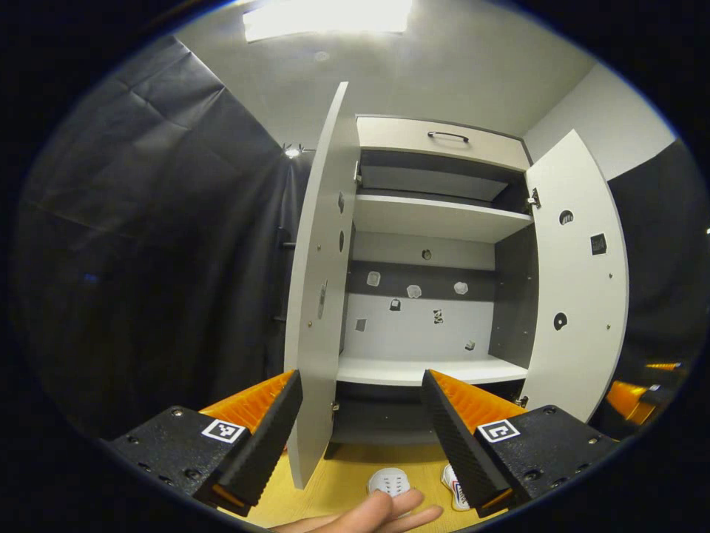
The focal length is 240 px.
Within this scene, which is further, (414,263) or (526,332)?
(414,263)

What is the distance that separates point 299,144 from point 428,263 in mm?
1105

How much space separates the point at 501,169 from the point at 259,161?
0.97 m

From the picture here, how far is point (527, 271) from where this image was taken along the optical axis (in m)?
0.53

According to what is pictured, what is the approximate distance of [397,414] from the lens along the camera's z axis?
55.9 cm

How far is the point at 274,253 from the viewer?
42.10 inches

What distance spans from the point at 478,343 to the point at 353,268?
0.55m

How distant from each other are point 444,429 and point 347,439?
19.70 inches

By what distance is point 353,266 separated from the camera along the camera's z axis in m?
0.81

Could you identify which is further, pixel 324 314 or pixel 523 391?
pixel 523 391

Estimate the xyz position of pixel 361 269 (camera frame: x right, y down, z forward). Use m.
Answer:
(0.021, 0.010, 0.805)

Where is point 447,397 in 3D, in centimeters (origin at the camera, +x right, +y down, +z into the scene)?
(5.0, 8.1, 10.4)

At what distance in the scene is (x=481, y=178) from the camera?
2.044 ft

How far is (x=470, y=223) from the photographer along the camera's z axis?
62.6cm

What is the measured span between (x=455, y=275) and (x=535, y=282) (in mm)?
318

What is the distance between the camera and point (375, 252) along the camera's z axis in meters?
0.81

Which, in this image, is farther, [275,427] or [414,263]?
[414,263]

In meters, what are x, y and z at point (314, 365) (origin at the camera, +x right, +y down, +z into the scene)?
(-0.054, 0.146, 0.282)

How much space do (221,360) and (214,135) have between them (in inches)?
37.16

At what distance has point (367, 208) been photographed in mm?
618

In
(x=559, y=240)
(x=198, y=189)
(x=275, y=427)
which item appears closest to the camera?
(x=275, y=427)

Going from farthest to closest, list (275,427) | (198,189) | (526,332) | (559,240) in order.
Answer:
(198,189) > (526,332) > (559,240) > (275,427)

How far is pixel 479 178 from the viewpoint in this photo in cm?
63.0
